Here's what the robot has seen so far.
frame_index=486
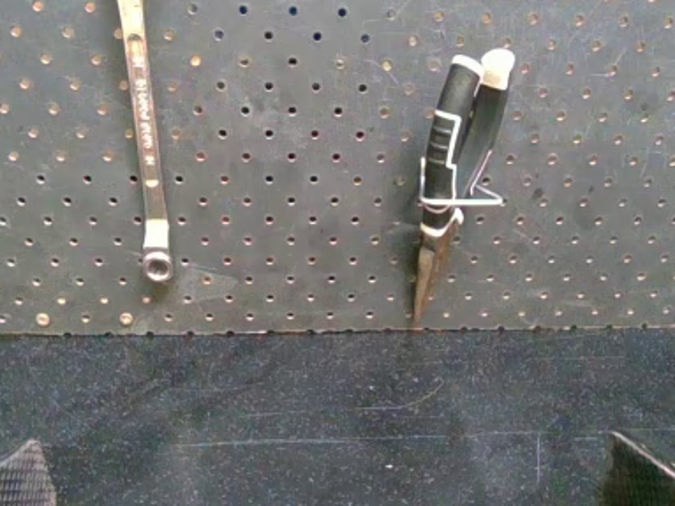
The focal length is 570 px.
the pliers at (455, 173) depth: 33 cm
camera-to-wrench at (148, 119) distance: 30 cm
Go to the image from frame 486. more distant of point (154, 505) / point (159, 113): Point (159, 113)
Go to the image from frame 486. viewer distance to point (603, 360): 37 cm
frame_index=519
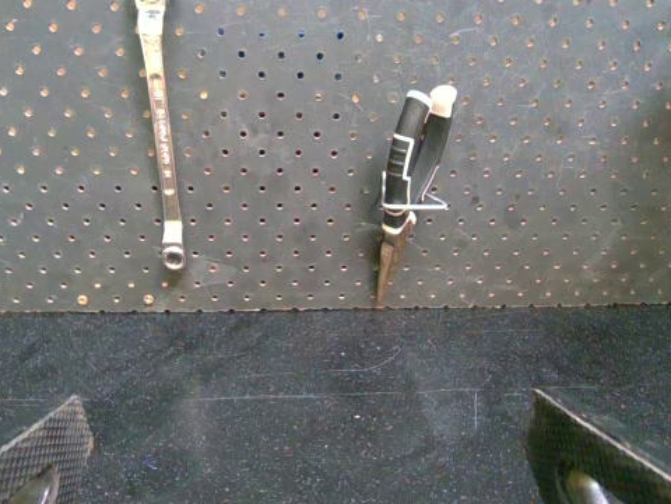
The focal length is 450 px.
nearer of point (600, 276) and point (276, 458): Point (276, 458)
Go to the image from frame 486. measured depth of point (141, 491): 27 cm
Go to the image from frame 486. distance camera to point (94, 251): 34 cm
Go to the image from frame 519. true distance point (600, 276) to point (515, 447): 20 cm
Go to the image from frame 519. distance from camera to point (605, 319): 40 cm
